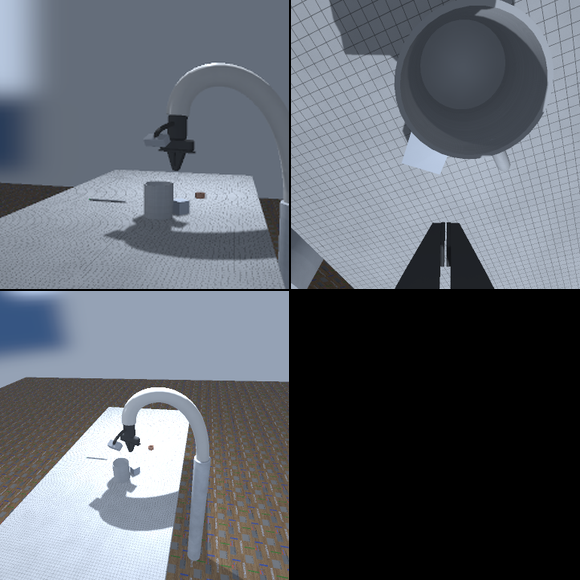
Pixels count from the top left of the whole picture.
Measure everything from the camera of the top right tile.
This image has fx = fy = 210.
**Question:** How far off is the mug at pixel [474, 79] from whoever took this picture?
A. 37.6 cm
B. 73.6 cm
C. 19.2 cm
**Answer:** C

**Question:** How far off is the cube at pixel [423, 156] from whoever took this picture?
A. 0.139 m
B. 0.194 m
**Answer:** B

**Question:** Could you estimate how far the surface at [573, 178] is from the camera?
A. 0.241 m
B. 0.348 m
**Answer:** A

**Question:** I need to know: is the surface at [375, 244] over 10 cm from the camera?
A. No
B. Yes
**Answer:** B

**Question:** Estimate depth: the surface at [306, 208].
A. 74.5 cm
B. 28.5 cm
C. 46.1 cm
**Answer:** B

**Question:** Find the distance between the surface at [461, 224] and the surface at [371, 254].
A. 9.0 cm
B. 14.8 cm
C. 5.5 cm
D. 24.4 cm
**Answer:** B

